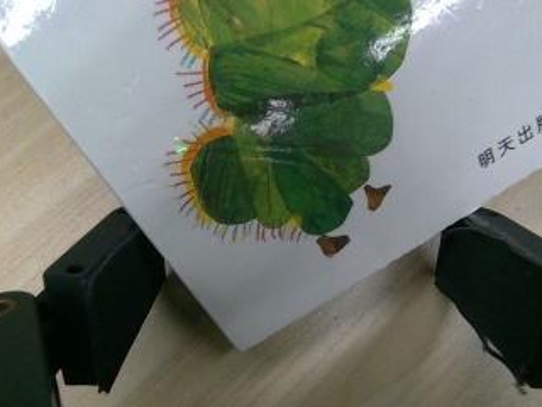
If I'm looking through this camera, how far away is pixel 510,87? 81 mm
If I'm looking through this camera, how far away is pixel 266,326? 74 mm
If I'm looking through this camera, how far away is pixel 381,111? 68 mm
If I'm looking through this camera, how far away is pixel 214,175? 66 mm
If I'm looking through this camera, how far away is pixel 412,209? 73 mm
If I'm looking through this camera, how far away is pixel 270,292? 73 mm
